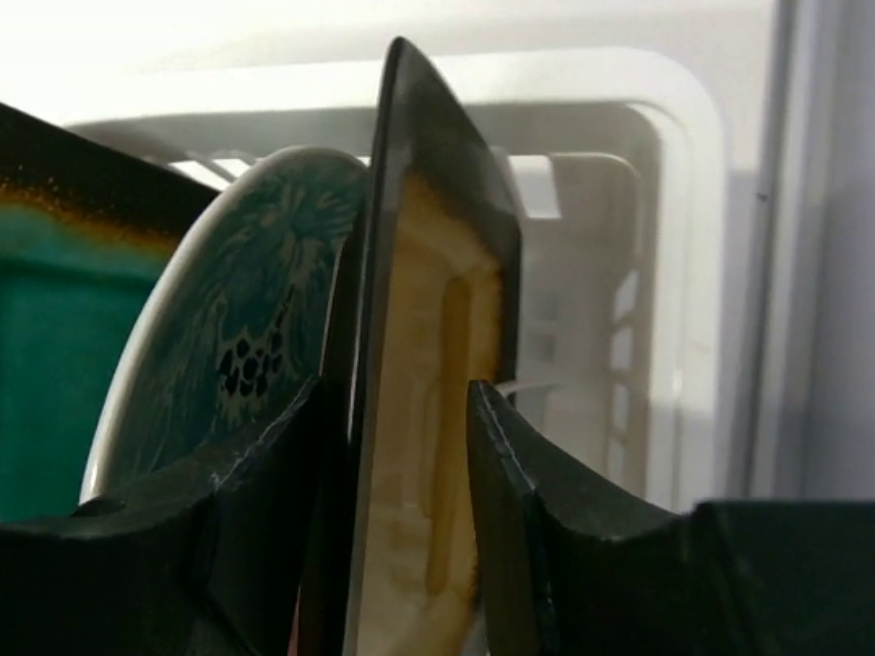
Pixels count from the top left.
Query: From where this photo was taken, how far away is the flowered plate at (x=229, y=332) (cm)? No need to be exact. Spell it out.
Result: Sixteen centimetres.
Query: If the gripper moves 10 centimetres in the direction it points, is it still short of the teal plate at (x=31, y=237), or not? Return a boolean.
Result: False
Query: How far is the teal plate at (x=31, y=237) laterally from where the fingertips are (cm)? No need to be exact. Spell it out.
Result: Twelve centimetres to the left.
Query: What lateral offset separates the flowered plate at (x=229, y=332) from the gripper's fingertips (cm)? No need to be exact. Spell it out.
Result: Four centimetres to the left.
